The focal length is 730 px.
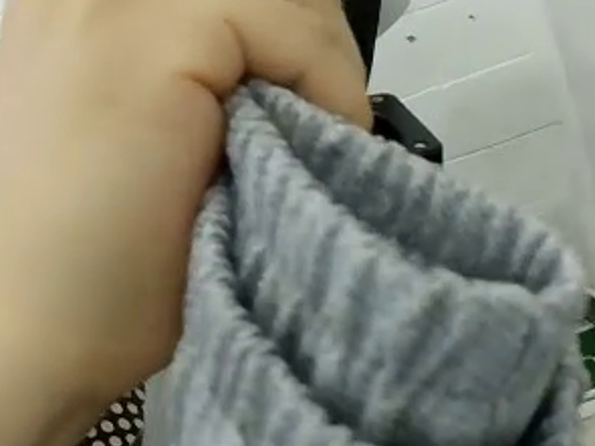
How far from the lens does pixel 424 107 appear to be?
1703mm

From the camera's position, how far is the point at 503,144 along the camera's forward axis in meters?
1.740

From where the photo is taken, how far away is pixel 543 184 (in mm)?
1778

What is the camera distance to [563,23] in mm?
1612

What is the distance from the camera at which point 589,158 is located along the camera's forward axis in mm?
1748
